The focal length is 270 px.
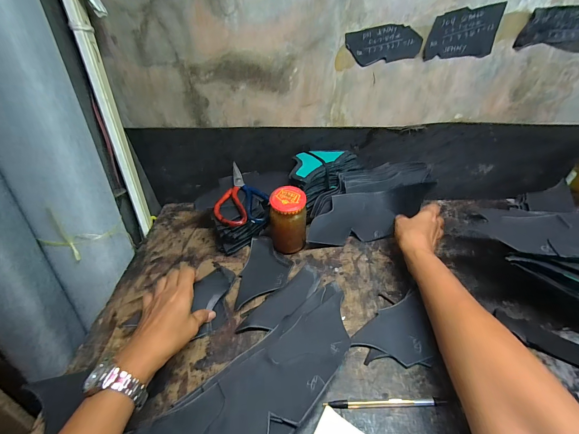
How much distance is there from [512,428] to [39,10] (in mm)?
640

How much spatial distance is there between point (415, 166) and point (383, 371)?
1.350ft

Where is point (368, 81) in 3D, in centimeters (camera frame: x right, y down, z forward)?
(14.2, -24.4, 49.5)

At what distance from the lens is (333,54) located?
0.47m

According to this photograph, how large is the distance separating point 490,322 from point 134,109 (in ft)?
2.24

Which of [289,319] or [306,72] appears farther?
[306,72]

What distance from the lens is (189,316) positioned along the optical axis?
348mm

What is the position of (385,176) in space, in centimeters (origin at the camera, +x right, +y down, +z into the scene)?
(19.7, -8.2, 56.2)

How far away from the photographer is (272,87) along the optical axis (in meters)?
0.51

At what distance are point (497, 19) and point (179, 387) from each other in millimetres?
694

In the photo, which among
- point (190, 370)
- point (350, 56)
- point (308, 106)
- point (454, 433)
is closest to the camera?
point (454, 433)

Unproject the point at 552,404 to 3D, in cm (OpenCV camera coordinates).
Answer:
(20.1, 14.3, 21.0)

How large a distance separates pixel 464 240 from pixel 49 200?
67.7 centimetres

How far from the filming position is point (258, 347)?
369 mm

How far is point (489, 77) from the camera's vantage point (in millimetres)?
478

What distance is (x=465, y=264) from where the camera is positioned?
0.47 m

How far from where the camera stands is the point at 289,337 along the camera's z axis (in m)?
0.37

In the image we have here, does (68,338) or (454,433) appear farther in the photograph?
(68,338)

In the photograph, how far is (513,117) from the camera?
521 mm

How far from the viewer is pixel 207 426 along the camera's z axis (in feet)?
0.98

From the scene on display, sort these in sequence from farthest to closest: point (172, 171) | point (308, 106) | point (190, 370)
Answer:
point (172, 171), point (308, 106), point (190, 370)

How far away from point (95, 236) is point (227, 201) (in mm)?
216
